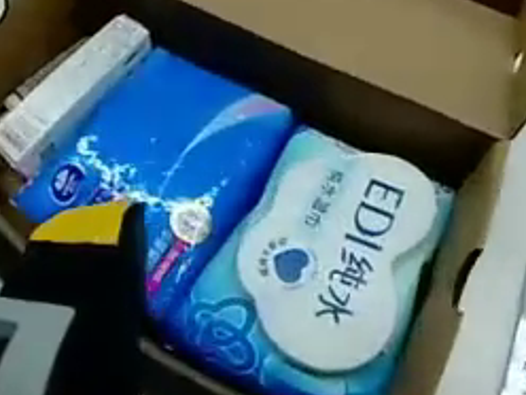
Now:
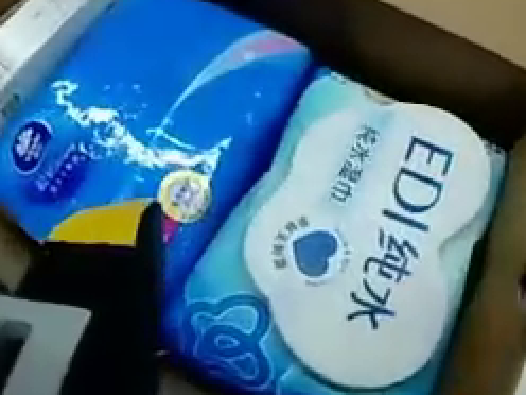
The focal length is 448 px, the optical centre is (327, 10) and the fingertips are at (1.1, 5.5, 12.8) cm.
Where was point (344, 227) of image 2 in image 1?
[314, 246]
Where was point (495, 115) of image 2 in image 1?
[443, 160]
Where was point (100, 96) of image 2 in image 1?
[122, 147]
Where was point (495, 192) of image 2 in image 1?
[443, 221]
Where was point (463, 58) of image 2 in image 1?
[415, 115]
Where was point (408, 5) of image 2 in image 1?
[366, 75]
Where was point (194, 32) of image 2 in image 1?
[197, 97]
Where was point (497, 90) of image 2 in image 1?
[443, 140]
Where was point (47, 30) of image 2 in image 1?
[77, 92]
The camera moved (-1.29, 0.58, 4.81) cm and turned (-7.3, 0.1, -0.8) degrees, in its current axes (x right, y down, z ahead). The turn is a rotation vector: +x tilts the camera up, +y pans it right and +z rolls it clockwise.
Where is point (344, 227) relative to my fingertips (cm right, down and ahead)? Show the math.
In image 1: (314, 246)
Lens distortion: too large to triangulate
Estimated depth: about 14.0 cm
Right of the camera: about 0.6 cm
Down from the camera: about 7.4 cm
Offset = (right, down, depth) - fingertips = (0.6, 7.4, 14.0) - (1.1, 5.5, 12.8) = (-0.5, 1.9, 1.2) cm
Between the fingers? no
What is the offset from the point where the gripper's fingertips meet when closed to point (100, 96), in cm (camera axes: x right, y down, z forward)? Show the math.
In image 1: (122, 147)
Lens distortion: too large to triangulate
Estimated depth: about 16.2 cm
Right of the camera: about -9.2 cm
Down from the camera: about 3.5 cm
Offset = (right, down, depth) - fingertips = (-9.2, 3.5, 16.2) - (1.1, 5.5, 12.8) = (-10.3, -2.0, 3.4) cm
Between the fingers? no
